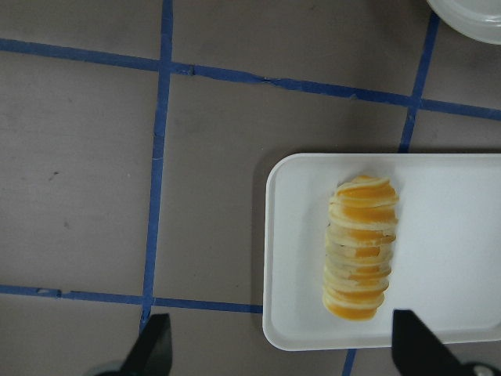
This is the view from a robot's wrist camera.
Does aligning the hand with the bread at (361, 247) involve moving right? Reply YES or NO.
YES
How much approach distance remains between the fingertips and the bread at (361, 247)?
17.6 cm
